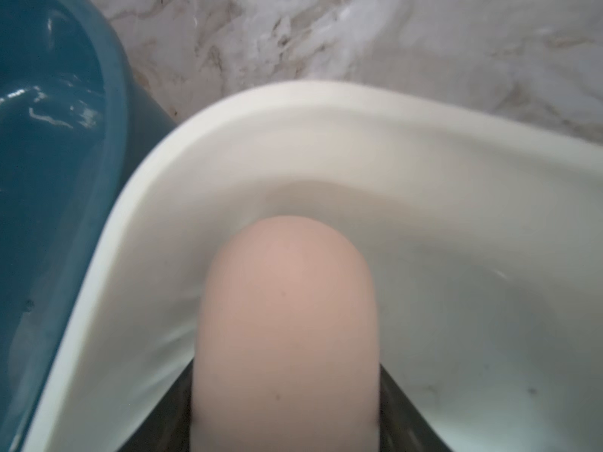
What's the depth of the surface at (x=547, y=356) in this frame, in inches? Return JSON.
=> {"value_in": 4.0}
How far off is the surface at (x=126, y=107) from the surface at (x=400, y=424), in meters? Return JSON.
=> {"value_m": 0.104}
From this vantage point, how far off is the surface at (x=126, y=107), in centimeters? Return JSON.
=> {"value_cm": 5.8}
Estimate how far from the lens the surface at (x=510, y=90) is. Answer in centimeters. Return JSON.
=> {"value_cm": 11.7}
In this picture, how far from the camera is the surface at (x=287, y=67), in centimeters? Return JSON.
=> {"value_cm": 12.6}
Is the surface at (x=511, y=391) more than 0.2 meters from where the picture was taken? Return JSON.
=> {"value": false}
